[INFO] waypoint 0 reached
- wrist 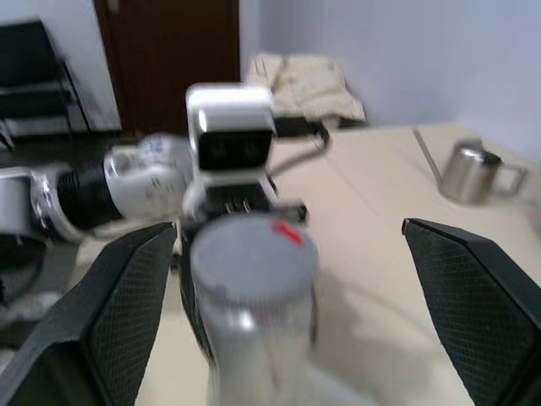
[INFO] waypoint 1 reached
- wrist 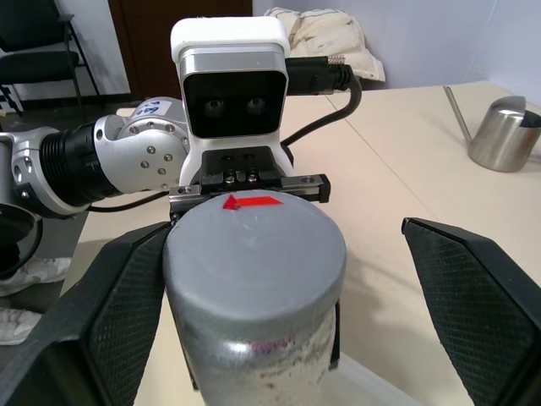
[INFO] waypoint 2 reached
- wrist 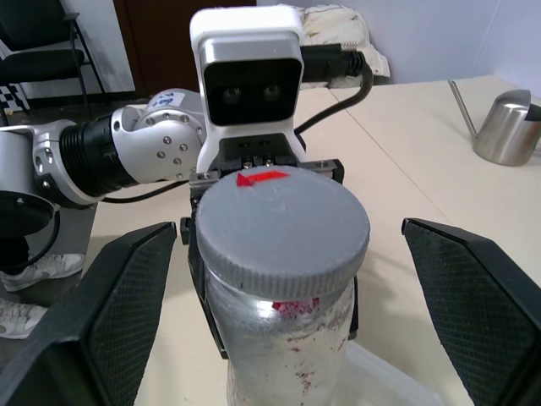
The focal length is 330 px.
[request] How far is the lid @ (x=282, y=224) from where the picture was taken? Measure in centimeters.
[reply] 9 cm
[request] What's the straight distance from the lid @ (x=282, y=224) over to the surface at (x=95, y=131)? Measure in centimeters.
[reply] 19 cm
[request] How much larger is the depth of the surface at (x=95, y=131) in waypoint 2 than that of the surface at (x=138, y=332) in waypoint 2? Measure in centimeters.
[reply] 16 cm
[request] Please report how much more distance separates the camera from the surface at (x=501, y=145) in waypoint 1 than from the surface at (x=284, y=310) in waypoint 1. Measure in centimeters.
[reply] 40 cm
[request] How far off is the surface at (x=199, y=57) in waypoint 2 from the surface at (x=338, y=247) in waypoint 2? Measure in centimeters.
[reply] 10 cm
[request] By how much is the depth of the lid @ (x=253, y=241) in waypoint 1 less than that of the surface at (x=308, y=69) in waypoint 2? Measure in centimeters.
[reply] 6 cm
